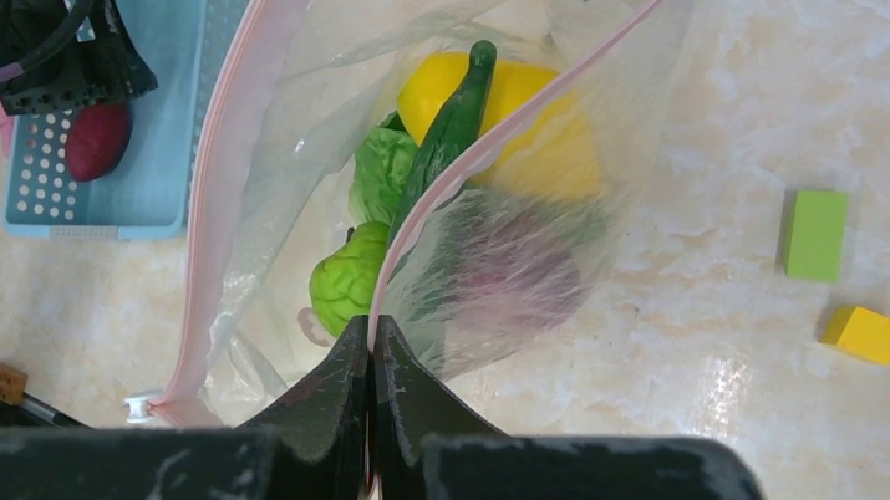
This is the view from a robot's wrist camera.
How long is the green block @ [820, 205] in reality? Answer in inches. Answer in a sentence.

Judging from the image, the green block @ [820, 205] is about 2.1 inches long.

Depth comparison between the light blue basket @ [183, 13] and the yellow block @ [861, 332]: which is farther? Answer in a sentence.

Seen from the camera, of the light blue basket @ [183, 13] and the yellow block @ [861, 332] the further one is the light blue basket.

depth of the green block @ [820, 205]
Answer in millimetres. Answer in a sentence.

From the viewpoint of this photo, the green block @ [820, 205] is 319 millimetres away.

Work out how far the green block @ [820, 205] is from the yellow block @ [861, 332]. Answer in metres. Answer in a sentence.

The distance separating the green block @ [820, 205] and the yellow block @ [861, 332] is roughly 0.076 metres.

